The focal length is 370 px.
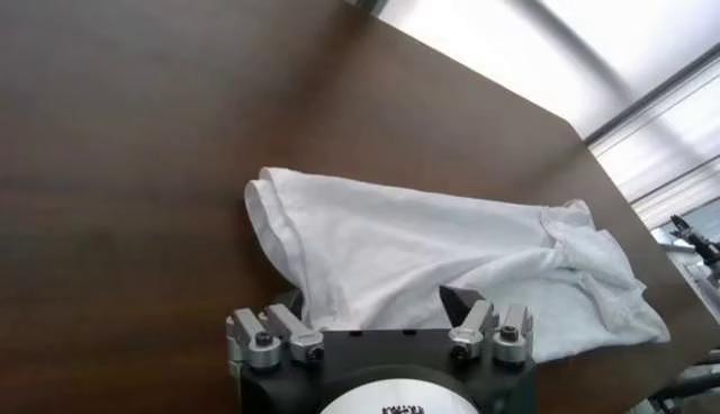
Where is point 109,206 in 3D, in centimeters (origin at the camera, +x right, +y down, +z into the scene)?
(-13.6, -0.1, 19.8)

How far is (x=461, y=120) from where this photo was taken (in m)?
0.550

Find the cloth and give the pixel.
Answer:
(451,253)

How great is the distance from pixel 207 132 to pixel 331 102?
0.150 metres

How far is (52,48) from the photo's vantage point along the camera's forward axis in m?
0.230

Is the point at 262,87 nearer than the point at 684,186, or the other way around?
the point at 262,87

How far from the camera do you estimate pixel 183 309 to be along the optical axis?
19.2 centimetres

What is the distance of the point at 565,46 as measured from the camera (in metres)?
1.050

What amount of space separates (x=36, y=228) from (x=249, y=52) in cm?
24.0

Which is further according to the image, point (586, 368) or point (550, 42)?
point (550, 42)

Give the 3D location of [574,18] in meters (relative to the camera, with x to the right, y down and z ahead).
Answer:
(0.564, -0.503, 0.971)

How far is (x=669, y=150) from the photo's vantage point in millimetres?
1821

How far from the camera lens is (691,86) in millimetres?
1310

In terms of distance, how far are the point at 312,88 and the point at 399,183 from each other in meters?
0.131

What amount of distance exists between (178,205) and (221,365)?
0.096 m

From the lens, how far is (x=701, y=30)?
115.8cm

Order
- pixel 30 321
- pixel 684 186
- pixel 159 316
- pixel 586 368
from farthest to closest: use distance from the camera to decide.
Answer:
1. pixel 684 186
2. pixel 586 368
3. pixel 159 316
4. pixel 30 321

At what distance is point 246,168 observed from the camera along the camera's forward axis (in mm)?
269
